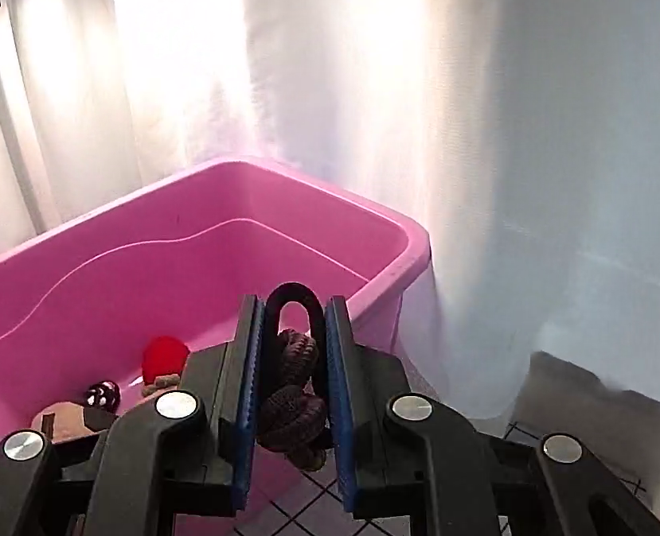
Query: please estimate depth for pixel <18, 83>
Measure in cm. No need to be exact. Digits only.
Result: 46
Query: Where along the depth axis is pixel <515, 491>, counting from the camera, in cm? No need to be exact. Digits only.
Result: 7
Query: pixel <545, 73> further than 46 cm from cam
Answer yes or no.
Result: No.
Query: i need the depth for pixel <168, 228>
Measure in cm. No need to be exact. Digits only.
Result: 45
